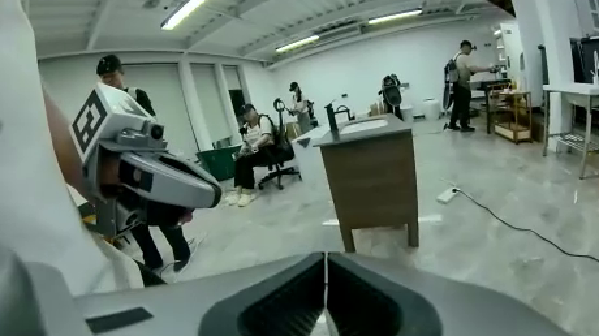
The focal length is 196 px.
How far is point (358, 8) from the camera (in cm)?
329.0
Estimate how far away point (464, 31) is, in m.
3.757
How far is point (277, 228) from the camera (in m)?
1.645
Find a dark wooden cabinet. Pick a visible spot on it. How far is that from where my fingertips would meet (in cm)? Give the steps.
Where the fingertips would meet: pixel (316, 248), depth: about 10.7 cm
Dark wooden cabinet: pixel (371, 185), depth: about 100.7 cm
Forward = object depth - fingertip depth = 100.7 - 10.7 = 90.0 cm
Right of the fingertips: about 23.2 cm
Down from the fingertips: about 10.5 cm
Straight-line distance = sqrt(forward^2 + right^2 + down^2) = sqrt(90.0^2 + 23.2^2 + 10.5^2) = 93.5 cm
